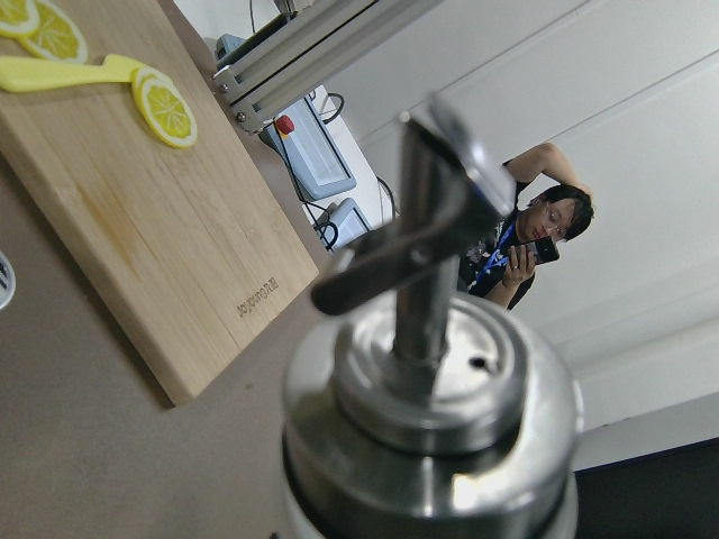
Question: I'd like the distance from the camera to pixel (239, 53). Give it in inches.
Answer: 24.4

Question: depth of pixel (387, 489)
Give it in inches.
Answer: 5.6

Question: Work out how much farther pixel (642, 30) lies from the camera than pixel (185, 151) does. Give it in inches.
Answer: 64.6

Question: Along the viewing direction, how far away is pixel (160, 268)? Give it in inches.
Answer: 13.5

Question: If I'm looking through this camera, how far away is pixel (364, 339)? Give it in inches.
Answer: 6.6

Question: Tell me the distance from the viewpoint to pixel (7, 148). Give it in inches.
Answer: 11.5

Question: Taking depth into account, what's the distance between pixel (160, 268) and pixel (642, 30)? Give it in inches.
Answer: 91.7

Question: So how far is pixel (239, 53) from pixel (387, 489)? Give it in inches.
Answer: 23.3

